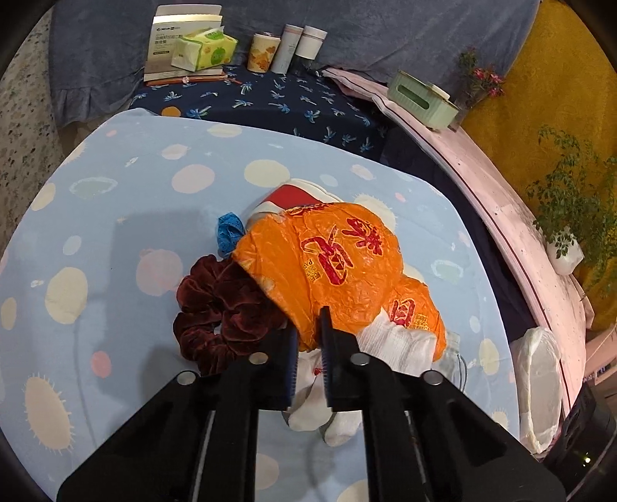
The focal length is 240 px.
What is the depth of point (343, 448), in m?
0.125
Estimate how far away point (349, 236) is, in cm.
15.7
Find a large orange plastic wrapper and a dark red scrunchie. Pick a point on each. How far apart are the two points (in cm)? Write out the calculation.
Large orange plastic wrapper: pixel (316, 256), depth ≈ 14.5 cm
Dark red scrunchie: pixel (219, 293), depth ≈ 12.6 cm
Offset across the image ≈ 5.9 cm
Depth offset = 14.5 − 12.6 = 1.9 cm
Straight-line distance = √(offset across the image² + depth offset²) = √(5.9² + 1.9²) = 6.2 cm
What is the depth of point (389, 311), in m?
0.171
